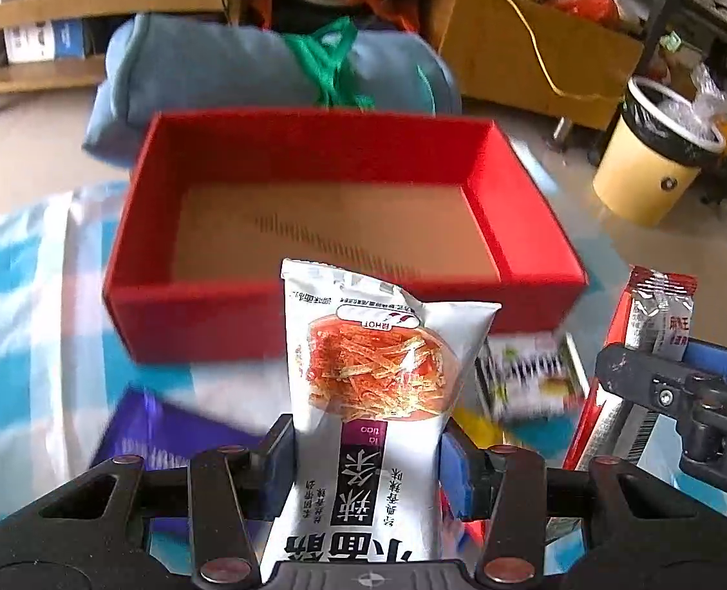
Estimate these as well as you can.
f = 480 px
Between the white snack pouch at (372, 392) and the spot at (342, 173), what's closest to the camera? The white snack pouch at (372, 392).
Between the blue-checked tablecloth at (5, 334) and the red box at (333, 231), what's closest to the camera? The blue-checked tablecloth.
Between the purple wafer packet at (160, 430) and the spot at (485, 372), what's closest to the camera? The purple wafer packet at (160, 430).
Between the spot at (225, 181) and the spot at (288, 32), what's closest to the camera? The spot at (225, 181).
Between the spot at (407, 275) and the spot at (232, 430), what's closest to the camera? The spot at (232, 430).
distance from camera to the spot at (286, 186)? 388 mm.
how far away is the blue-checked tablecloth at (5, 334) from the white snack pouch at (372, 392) 282 mm.
